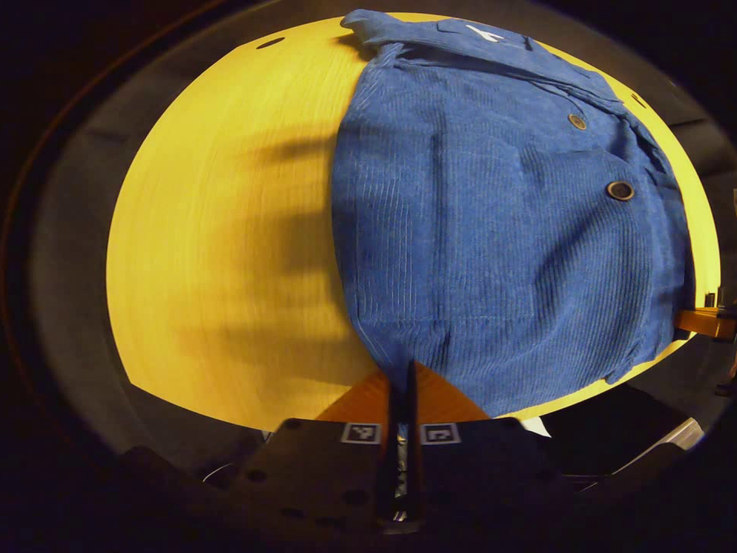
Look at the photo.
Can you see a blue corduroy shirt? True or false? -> True
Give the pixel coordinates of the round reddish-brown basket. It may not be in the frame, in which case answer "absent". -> absent
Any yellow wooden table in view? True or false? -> True
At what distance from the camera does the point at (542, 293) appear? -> Seen from the camera, the point at (542, 293) lies at a depth of 12.7 cm.
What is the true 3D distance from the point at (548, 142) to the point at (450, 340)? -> The estimated distance from the point at (450, 340) to the point at (548, 142) is 19.0 cm.
